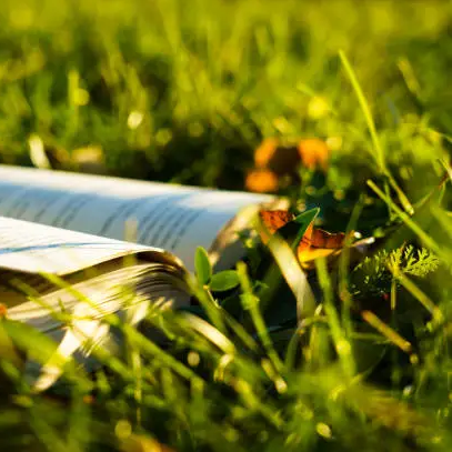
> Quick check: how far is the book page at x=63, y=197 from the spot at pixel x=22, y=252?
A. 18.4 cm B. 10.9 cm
B.
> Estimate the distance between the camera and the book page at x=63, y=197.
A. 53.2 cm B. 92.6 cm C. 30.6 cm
A.
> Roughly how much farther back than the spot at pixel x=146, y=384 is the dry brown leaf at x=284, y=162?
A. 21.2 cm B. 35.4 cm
A.
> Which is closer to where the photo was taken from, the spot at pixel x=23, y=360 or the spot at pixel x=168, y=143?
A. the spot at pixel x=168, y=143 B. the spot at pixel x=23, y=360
B.
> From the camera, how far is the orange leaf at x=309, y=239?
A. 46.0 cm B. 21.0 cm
A.
